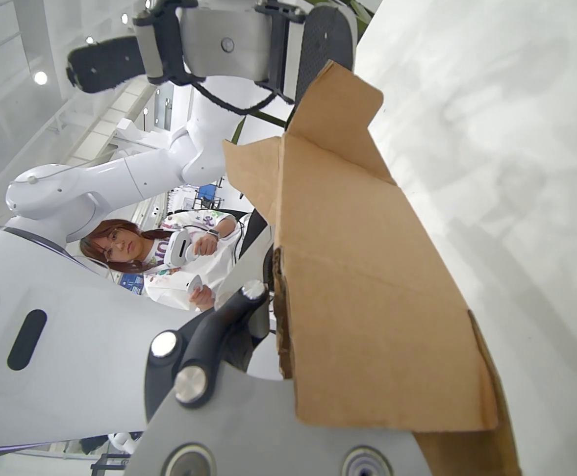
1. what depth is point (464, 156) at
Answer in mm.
215 millimetres.
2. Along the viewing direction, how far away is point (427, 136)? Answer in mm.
257 millimetres.
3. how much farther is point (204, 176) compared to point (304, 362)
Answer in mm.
368 millimetres.
